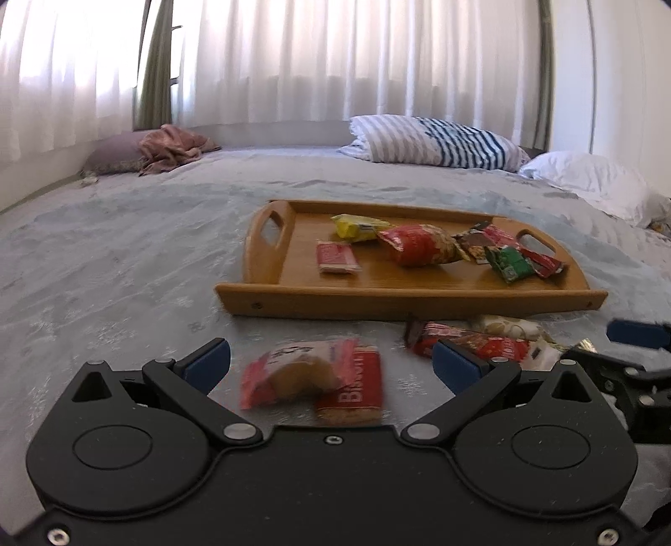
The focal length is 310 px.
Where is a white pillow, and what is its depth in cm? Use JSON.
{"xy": [587, 181], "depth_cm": 95.9}
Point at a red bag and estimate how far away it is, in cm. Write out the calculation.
Pixel: (415, 246)
Endpoints: (417, 224), (422, 266)
Apparent span = sqrt((422 - 417)**2 + (266 - 224)**2) = 42 px
Real span ~ 4.3 cm
Depth = focal length * real span / apparent span = 310 * 4.3 / 42 = 31.7 cm
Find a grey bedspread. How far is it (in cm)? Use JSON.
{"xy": [126, 261], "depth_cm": 29.3}
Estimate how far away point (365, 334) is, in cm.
21.9
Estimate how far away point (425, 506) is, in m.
0.04
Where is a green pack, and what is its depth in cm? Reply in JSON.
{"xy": [510, 263], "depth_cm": 28.8}
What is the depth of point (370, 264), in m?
0.31
